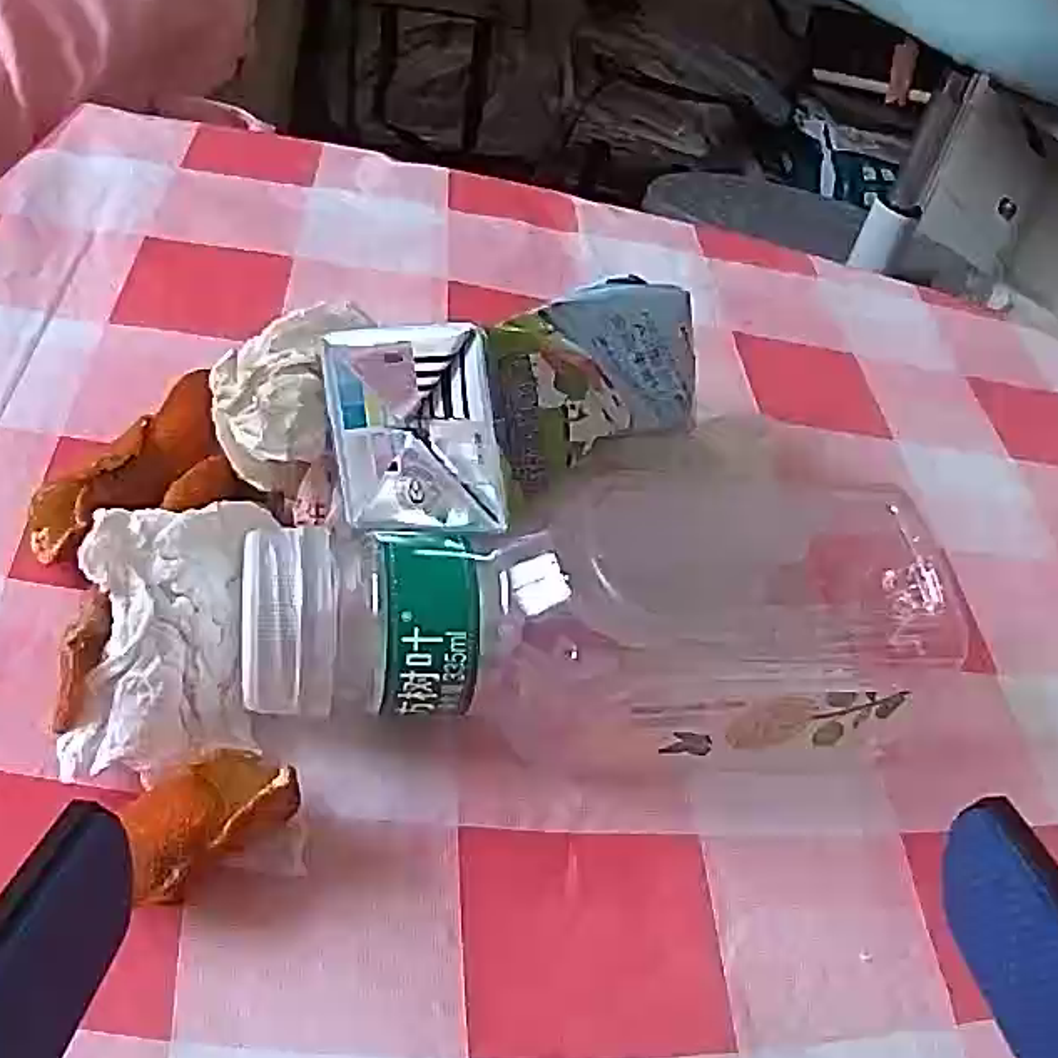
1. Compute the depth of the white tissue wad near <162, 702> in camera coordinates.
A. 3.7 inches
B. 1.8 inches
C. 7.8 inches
C
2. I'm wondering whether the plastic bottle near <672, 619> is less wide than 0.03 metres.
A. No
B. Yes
A
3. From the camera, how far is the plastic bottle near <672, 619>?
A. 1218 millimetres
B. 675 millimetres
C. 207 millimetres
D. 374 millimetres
C
